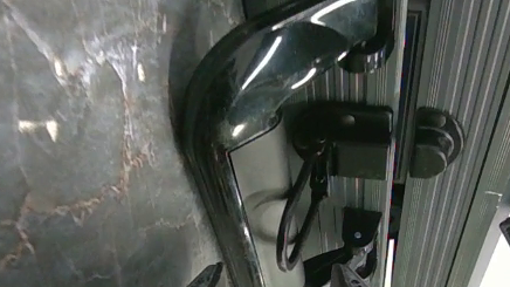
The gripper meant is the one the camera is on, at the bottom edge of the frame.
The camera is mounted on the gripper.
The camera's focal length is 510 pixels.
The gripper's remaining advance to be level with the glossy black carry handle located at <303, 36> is 1.2 inches.
